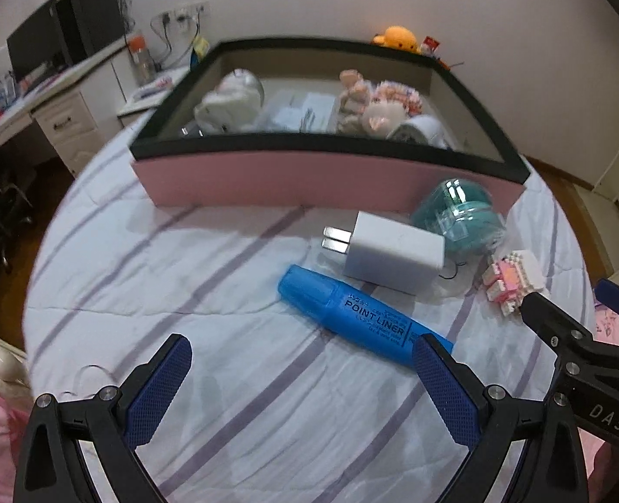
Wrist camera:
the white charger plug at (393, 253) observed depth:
12.7 cm.
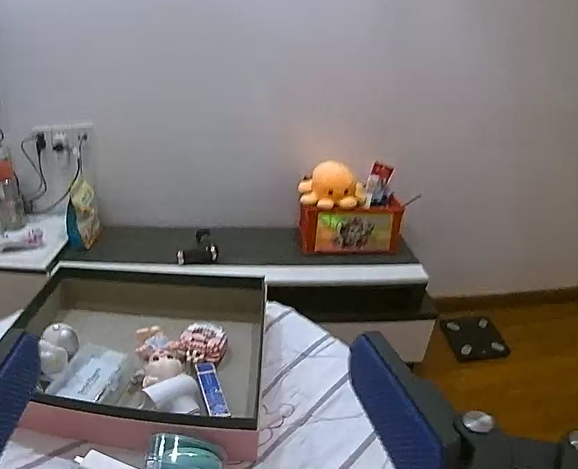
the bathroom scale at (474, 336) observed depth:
161.2 cm.
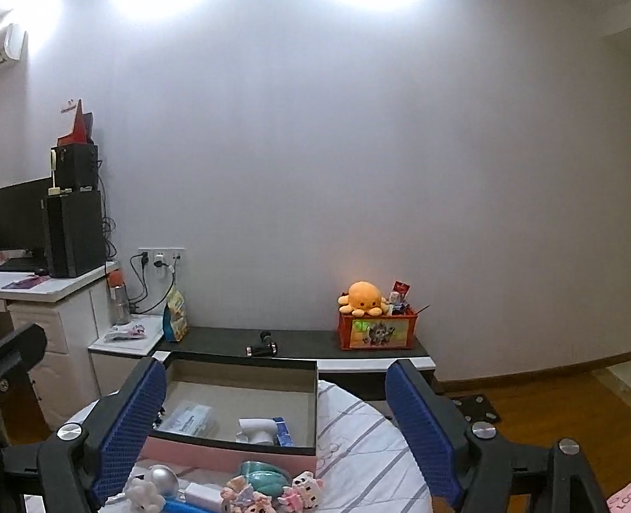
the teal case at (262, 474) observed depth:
33.4 cm.
